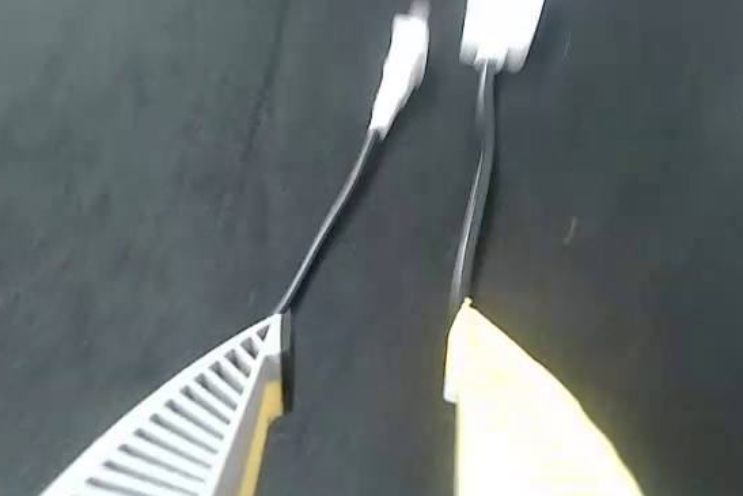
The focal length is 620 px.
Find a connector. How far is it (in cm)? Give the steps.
Position in the image: (405, 64)
Endpoints: (383, 64), (423, 73)
Span in pixels = sqrt((423 - 383)**2 + (73 - 64)**2) = 41 px
Actual span ~ 1.7 cm
Depth = focal length * actual span / span in pixels = 620 * 1.7 / 41 = 25.7 cm
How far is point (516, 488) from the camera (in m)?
0.081
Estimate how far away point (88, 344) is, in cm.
20.6
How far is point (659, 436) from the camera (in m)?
0.183
